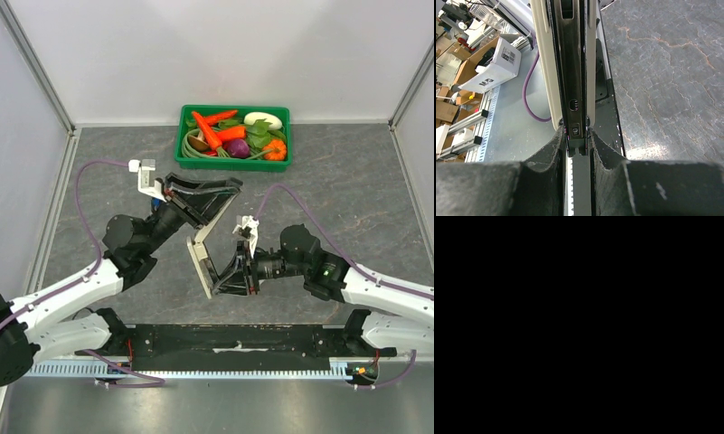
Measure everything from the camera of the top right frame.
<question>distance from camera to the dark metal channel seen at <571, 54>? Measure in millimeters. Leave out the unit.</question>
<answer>93</answer>
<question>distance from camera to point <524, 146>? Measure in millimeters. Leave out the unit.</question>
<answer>490</answer>
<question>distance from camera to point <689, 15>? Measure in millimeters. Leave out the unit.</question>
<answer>375</answer>
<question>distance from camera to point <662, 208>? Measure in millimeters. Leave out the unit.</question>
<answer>29</answer>
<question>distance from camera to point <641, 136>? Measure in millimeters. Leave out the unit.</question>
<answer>326</answer>
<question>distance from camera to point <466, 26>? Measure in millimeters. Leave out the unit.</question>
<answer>1057</answer>
